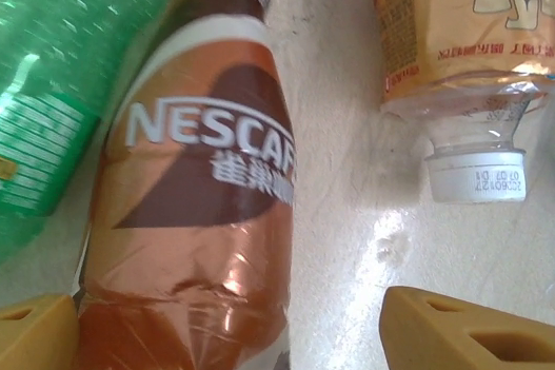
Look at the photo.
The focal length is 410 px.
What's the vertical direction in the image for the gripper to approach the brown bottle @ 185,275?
up

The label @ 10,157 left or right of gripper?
left

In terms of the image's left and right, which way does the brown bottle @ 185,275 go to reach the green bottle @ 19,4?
left

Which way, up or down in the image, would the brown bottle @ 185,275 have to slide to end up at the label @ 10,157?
up

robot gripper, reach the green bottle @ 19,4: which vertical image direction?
up

